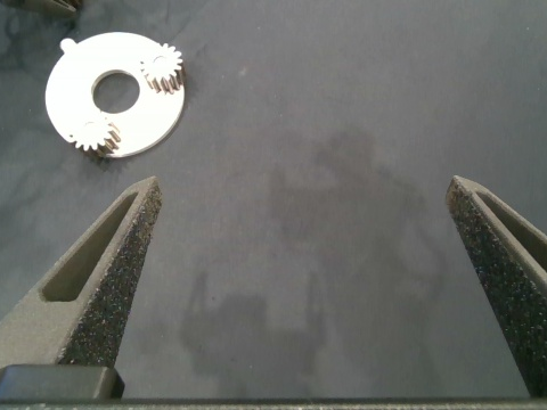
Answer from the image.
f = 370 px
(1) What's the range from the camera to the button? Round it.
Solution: not in frame
(2) is the camera less than 20 cm away from the disc
Solution: no
(3) Where along the depth axis is pixel (24, 27), counting from the camera? Round it.
Solution: approximately 39 cm
